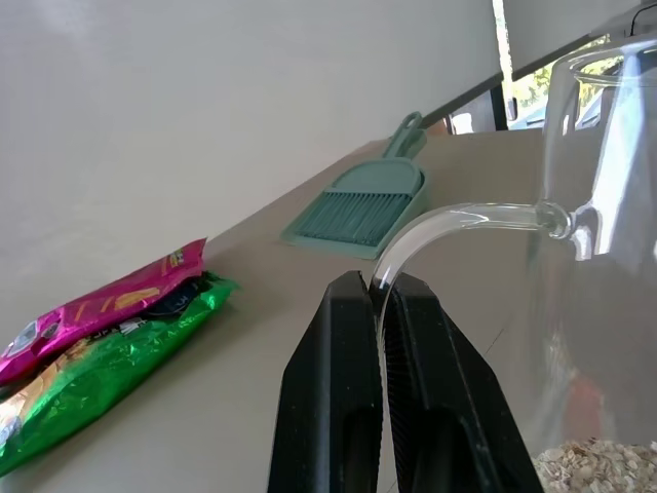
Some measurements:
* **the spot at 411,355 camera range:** 6.5 centimetres
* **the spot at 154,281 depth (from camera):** 36.8 centimetres
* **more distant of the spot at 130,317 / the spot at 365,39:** the spot at 365,39
